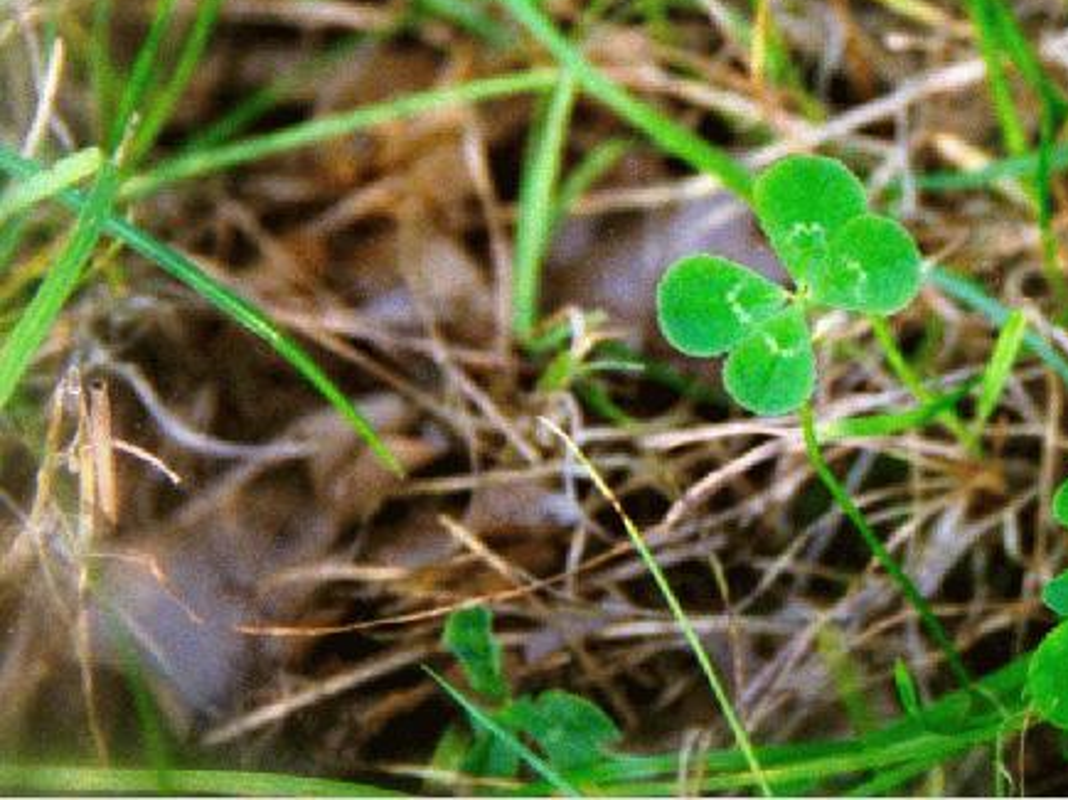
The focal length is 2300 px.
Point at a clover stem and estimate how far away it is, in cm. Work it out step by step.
Location: (879, 547)
Endpoints: (801, 407), (973, 690)
Size in the image = √((973 - 801)² + (690 - 407)²) = 331 px
Actual size ≈ 2.6 cm
Distance = focal length · actual size / size in the image = 2300 · 2.6 / 331 = 18.1 cm
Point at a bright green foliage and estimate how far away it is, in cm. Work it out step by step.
Location: (818, 274)
Endpoints: (687, 353), (864, 210)
Size in the image = √((864 - 687)² + (353 - 210)²) = 228 px
Actual size ≈ 1.8 cm
Distance = focal length · actual size / size in the image = 2300 · 1.8 / 228 = 18.2 cm
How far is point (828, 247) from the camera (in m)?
0.18
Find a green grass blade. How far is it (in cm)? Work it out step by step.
Location: (333, 129)
Endpoints: (121, 188), (554, 70)
Size in the image = √((554 - 121)² + (188 - 70)²) = 449 px
Actual size ≈ 4.2 cm
Distance = focal length · actual size / size in the image = 2300 · 4.2 / 449 = 21.5 cm
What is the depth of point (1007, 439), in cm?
21.0
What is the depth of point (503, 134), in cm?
24.0
